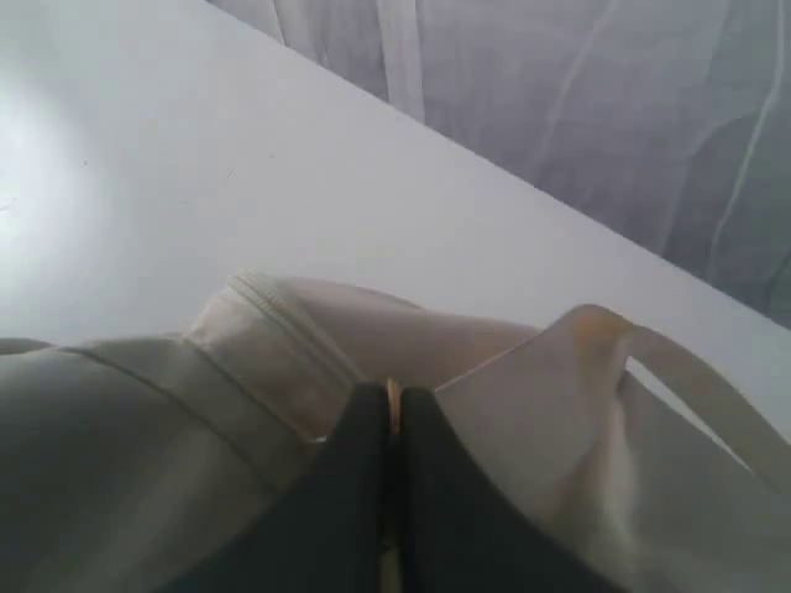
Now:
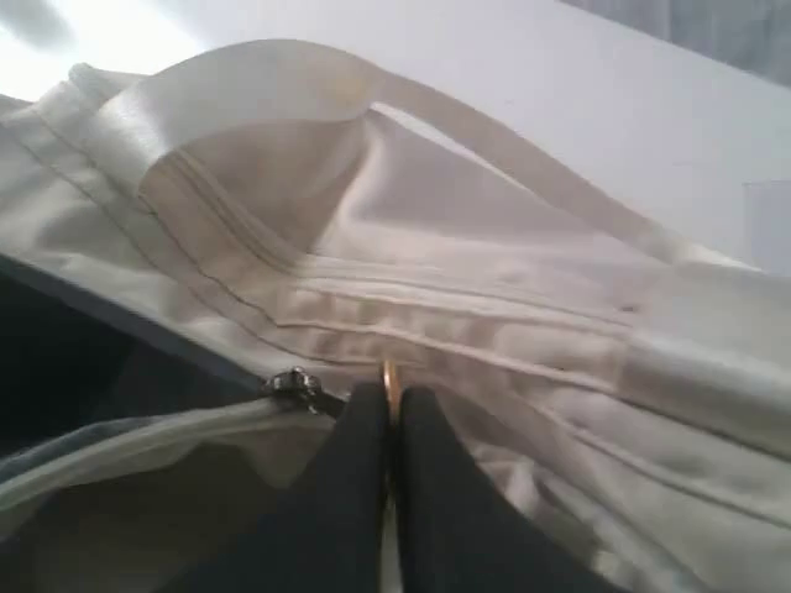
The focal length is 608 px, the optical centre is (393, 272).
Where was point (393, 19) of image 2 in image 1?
[428, 183]
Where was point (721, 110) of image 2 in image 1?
out of view
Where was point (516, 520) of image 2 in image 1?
on the gripper
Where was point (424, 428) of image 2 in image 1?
on the gripper
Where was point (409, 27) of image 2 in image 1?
[449, 198]
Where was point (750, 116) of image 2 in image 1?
out of view
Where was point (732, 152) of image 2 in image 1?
out of view
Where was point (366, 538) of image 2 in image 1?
on the gripper
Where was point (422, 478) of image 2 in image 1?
on the gripper
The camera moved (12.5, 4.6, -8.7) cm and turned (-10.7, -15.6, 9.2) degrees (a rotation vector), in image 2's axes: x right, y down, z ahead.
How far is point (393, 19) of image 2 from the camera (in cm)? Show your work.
Match in image 1: (428, 183)
Lens distortion: small
Corrected for the turn = (428, 183) rotated by (10.7, 15.6, -9.2) degrees = (580, 35)
Disparity in x = 580 - 393 = 187 px
Pixels from centre = 580 - 393 = 187 px
Depth = (focal length · move right - pixels from centre · move ahead) / disparity = (608 · 12.5 - 187 · (-8.7)) / 187 = (7600 - (-1626.9)) / 187 = 9226.9 / 187 = 49.3 cm
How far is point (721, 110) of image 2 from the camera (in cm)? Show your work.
Match in image 1: out of view, so can't triangulate
Depth ≈ 35.0 cm
